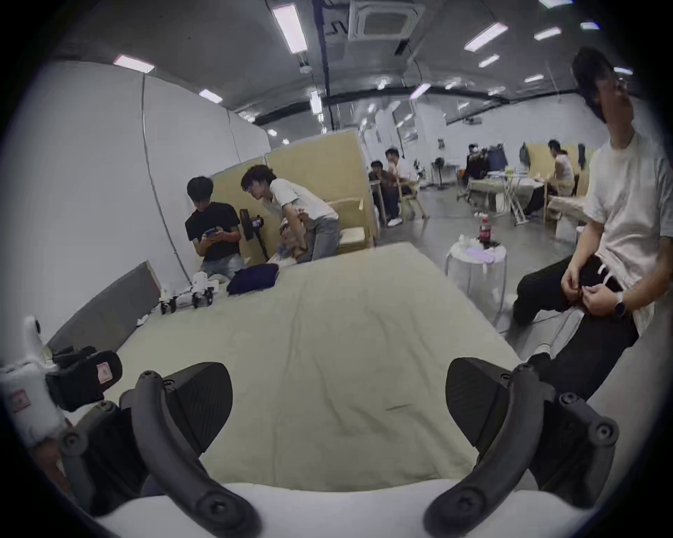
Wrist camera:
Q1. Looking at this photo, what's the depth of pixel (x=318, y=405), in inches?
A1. 15.1 inches or so.

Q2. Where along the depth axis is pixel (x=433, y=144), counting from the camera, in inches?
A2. 227.0 inches.

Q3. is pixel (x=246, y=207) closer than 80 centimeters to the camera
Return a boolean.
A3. false

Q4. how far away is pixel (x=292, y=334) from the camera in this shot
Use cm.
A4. About 63.6 centimeters.

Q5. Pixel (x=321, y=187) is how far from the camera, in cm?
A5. It's roughly 193.1 centimeters from the lens.

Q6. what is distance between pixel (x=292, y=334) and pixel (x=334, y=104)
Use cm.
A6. Estimated: 695.0 centimeters.

